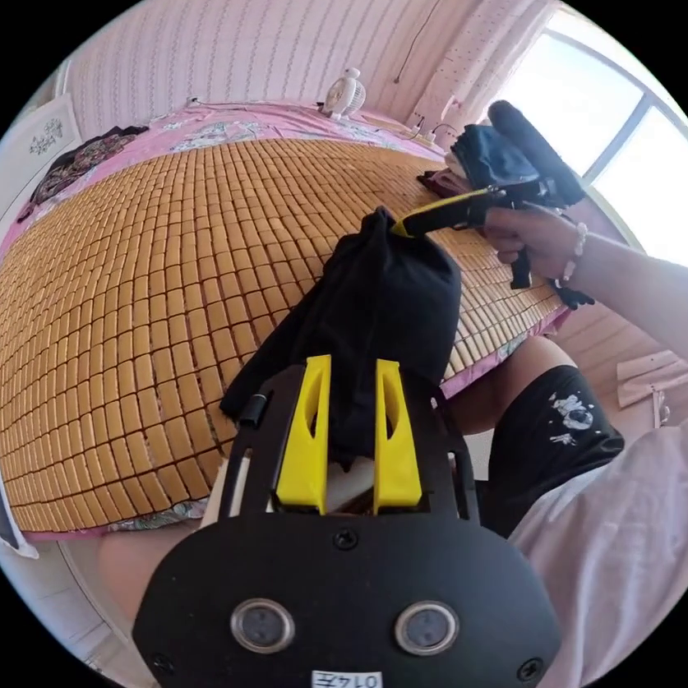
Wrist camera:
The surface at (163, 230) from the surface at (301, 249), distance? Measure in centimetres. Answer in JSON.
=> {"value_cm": 23.5}
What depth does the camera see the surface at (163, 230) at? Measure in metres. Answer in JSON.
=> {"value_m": 0.280}
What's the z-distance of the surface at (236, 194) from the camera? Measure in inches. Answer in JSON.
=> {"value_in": 14.1}
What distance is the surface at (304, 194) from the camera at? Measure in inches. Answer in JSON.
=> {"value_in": 15.9}
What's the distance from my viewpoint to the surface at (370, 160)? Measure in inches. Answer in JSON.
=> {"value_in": 22.6}
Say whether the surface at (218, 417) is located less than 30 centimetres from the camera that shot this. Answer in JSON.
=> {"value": true}
